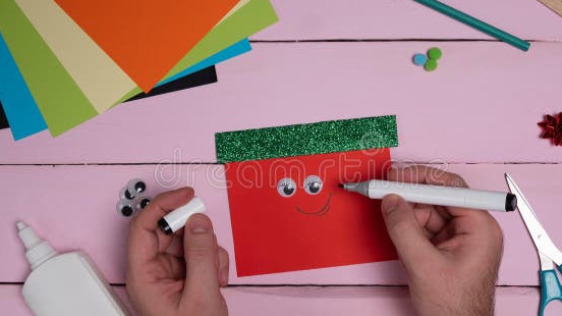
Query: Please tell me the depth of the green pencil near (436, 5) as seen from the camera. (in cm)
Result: 55.8 cm
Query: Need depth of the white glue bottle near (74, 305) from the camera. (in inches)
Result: 20.9 in
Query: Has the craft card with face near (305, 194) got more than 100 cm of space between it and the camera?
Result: no
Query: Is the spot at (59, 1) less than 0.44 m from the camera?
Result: no
